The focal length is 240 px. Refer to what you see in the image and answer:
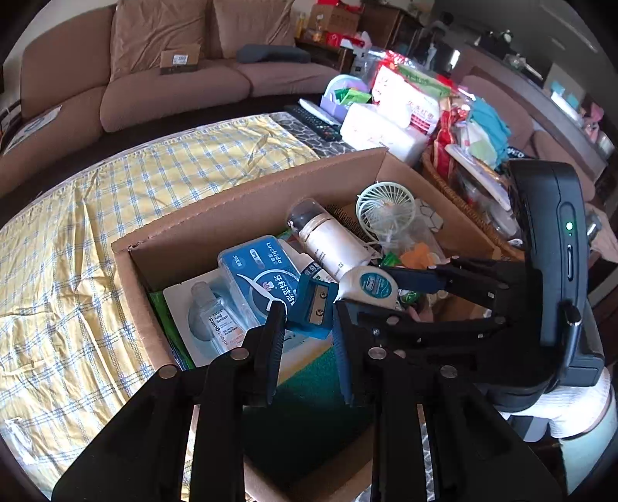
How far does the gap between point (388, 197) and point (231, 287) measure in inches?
9.47

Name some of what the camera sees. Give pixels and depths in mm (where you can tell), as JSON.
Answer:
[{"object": "blue pencil sharpener", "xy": [314, 305], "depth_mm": 130}, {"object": "blue floss-pick box", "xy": [263, 274], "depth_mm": 196}, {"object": "hand sanitizer bottle", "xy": [214, 317], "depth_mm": 178}, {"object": "open cardboard box", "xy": [240, 216], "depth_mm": 214}, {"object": "yellow checked cloth", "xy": [77, 239]}, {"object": "floss", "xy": [371, 285]}]

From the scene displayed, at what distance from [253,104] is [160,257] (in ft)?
3.214

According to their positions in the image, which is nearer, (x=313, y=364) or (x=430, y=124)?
(x=313, y=364)

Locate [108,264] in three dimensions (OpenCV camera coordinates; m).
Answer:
(-0.238, 0.018, 0.213)

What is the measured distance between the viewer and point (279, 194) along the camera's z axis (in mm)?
234

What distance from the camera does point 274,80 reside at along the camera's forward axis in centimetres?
89.2

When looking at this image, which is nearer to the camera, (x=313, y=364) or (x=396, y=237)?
(x=313, y=364)

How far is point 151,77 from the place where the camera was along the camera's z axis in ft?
2.072

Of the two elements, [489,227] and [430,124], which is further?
[430,124]

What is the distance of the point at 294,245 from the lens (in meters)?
0.263

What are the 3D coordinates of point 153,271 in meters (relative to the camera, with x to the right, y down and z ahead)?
(-0.131, 0.019, 0.174)

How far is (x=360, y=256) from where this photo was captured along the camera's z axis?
23.3 centimetres

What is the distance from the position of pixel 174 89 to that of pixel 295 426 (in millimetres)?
1015

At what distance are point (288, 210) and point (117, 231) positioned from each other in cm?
23.2

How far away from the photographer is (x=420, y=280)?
0.153 metres

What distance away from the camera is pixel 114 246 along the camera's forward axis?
140 mm

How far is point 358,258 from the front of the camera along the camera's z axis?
0.760 feet
